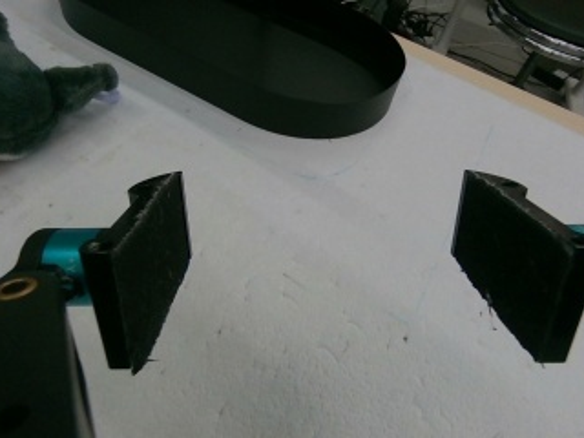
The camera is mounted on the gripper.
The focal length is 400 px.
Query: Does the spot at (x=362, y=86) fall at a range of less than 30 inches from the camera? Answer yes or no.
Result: yes
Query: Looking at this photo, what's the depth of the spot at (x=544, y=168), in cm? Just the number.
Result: 29.0
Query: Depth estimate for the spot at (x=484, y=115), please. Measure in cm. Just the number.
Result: 32.1
